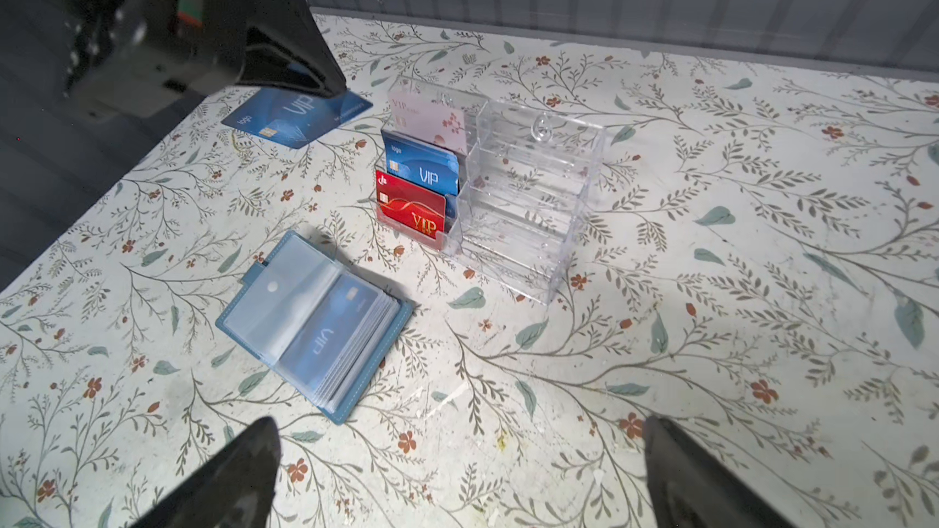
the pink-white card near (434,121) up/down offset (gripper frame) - 1.6 centimetres up
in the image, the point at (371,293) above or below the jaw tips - above
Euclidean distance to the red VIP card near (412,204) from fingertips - 27.5 centimetres
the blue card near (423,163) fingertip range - 27.1 centimetres
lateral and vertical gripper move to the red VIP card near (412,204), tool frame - 4.6 centimetres left, 5.4 centimetres down
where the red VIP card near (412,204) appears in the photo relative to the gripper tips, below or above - above
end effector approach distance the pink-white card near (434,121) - 27.8 centimetres
